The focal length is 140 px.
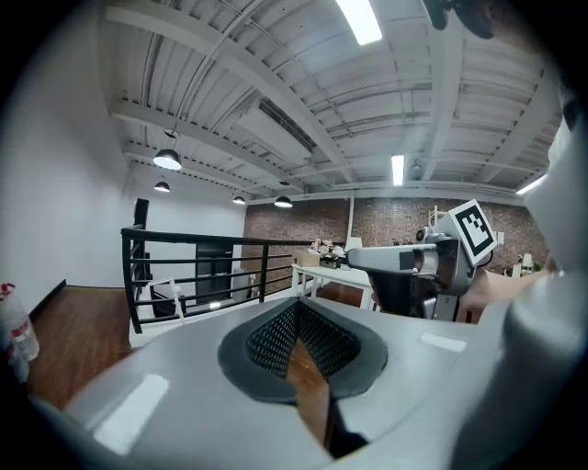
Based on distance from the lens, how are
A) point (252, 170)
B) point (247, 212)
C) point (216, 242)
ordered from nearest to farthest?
point (216, 242), point (252, 170), point (247, 212)

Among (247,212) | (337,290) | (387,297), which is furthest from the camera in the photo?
(247,212)

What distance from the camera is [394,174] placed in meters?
2.213

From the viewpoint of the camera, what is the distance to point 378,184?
127.24 inches

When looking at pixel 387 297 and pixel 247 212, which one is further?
pixel 247 212

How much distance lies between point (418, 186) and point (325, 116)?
304.0 cm

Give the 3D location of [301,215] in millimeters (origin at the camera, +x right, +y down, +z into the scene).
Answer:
(262, -628, 5273)

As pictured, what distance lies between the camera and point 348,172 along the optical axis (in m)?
3.241

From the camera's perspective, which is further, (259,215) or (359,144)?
(259,215)

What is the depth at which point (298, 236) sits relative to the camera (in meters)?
5.277

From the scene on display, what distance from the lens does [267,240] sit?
1.763m

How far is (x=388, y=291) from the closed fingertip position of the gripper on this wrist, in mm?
117

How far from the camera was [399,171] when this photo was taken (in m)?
2.052

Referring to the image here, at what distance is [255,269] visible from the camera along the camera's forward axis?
646.9 cm

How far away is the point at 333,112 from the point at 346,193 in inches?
107.95

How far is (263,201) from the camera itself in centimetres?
656.3

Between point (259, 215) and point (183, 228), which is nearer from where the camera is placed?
point (183, 228)

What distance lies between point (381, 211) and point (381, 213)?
53 millimetres

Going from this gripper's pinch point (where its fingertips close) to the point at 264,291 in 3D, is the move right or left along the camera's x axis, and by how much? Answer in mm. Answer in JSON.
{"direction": "left", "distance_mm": 422}

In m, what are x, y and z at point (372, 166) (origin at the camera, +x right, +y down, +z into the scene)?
(2.021, -1.699, 3.151)

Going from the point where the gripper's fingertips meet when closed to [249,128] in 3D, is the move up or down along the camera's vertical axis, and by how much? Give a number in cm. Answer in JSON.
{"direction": "up", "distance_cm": 172.6}

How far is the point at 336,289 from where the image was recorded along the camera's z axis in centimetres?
291.5

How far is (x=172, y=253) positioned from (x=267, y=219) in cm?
441.0

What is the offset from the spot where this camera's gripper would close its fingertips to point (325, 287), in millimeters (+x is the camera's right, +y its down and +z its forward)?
(679, 1209, 2829)

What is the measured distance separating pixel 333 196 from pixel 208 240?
4.116m

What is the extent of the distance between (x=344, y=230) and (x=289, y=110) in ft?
11.690

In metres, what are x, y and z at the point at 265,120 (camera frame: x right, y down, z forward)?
(-0.441, -1.642, 1.705)
